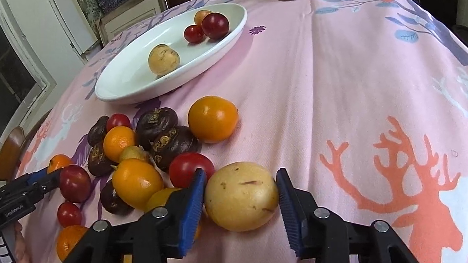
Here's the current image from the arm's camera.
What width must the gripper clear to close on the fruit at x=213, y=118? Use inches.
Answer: 1.5 inches
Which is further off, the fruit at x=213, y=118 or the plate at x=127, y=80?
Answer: The plate.
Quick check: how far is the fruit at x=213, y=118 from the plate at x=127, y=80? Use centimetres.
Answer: 23.3 centimetres
